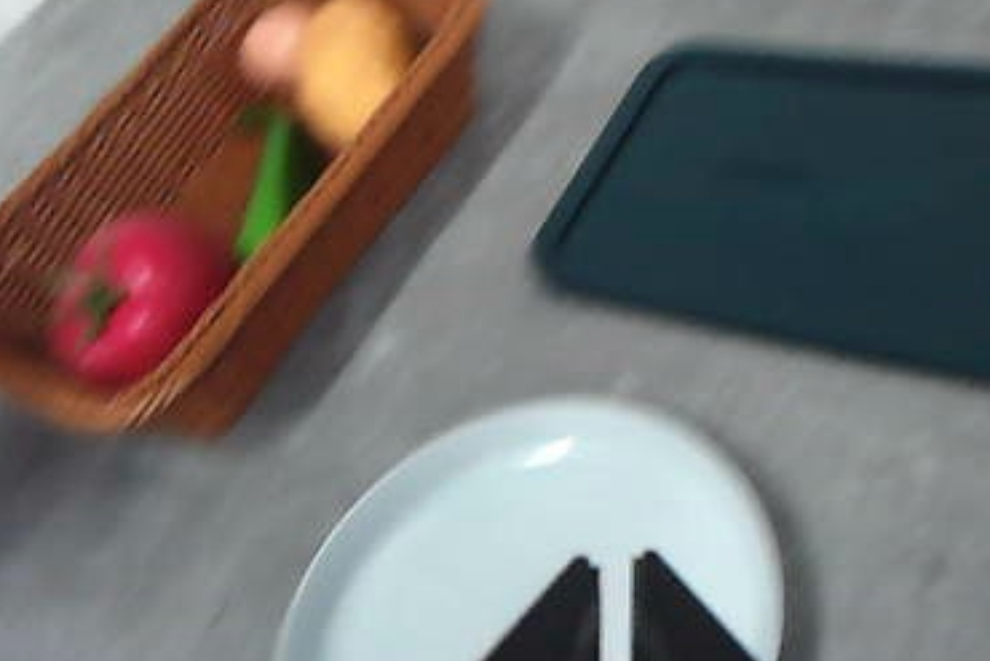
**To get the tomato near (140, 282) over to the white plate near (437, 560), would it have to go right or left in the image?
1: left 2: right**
2: right

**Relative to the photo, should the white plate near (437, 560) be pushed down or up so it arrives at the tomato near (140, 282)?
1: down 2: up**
2: up

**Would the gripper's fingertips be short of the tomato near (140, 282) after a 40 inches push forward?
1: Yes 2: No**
2: No

